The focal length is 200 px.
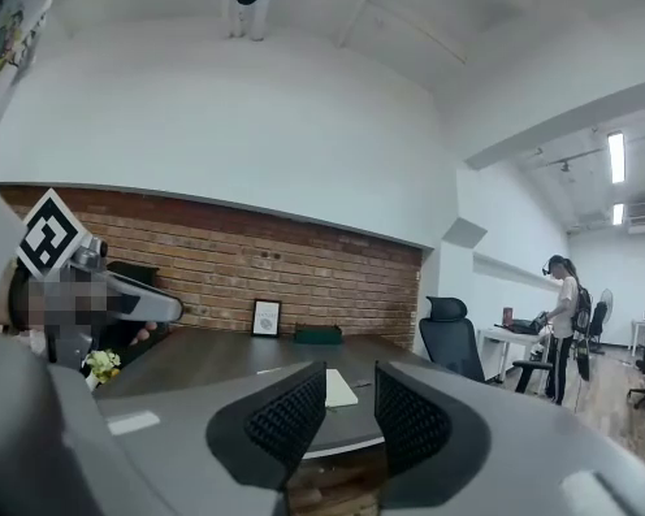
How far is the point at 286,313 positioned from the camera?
1100 mm

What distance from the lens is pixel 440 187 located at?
49.82 inches

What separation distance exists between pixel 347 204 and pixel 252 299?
2.473 ft

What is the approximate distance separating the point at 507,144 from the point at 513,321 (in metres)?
1.90

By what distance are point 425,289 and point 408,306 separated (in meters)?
0.18

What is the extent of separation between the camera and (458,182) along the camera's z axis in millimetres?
1118

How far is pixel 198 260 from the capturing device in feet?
3.27

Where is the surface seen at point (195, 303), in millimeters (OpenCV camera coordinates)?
(-692, 237, 973)

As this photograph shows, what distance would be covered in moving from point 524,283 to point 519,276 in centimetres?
38.4

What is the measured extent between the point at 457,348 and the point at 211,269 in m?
1.49

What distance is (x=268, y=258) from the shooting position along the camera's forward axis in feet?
3.61

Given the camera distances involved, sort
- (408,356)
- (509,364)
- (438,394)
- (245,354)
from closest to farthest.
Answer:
(438,394) → (245,354) → (408,356) → (509,364)

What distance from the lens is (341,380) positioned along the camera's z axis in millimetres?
596

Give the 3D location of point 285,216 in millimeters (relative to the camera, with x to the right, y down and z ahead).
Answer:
(-207, -231, 1083)

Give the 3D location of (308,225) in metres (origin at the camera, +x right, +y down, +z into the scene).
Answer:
(-0.084, -0.195, 1.175)

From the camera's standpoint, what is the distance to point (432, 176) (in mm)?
1308

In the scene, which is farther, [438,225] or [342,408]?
[438,225]

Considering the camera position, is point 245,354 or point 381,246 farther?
point 381,246

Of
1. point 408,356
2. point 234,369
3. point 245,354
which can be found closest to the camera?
point 234,369

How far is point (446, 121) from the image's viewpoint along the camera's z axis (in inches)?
52.15

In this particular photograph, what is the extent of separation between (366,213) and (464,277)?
93.8 cm

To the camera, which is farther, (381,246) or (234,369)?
(381,246)

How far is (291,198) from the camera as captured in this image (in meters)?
1.02
